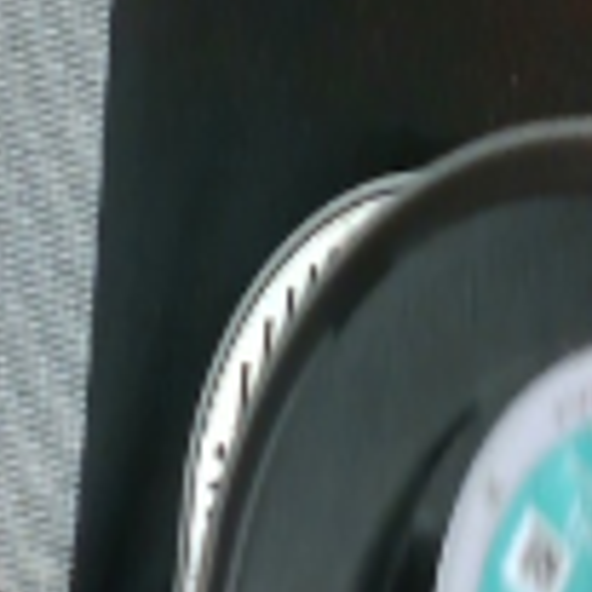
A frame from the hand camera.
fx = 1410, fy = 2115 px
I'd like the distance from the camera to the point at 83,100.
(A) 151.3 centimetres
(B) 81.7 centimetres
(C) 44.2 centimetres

(C) 44.2 centimetres

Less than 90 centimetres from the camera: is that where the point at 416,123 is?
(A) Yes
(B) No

(A) Yes

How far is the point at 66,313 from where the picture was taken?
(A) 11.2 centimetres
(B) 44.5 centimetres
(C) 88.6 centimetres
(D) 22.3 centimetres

(B) 44.5 centimetres

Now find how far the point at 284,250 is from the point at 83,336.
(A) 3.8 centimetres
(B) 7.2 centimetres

(B) 7.2 centimetres

